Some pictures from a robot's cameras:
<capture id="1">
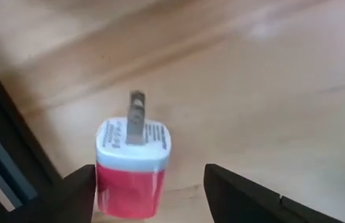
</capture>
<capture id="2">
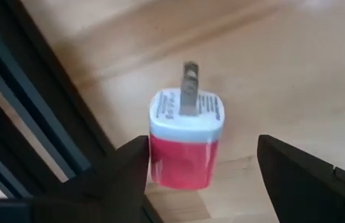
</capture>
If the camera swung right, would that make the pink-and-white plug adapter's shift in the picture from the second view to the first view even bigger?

Yes.

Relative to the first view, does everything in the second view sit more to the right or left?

Right.

